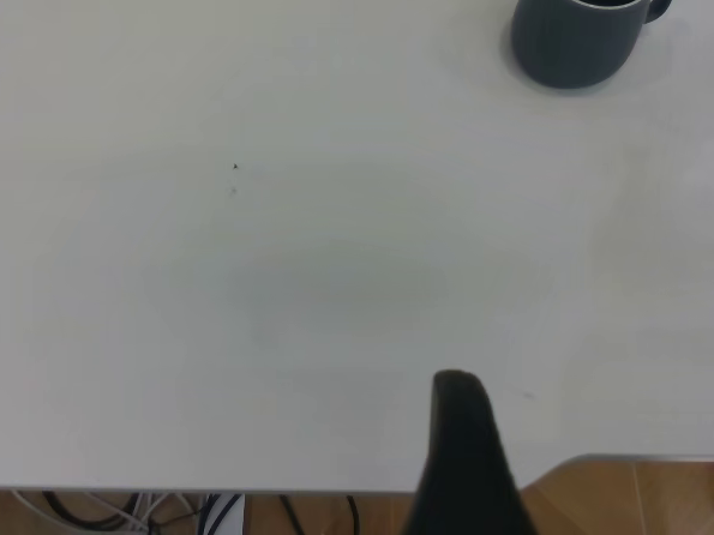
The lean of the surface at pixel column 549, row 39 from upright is 2 degrees.
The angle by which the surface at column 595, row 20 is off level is 88 degrees.
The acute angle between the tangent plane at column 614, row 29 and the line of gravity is 3 degrees.
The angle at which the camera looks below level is 66 degrees.
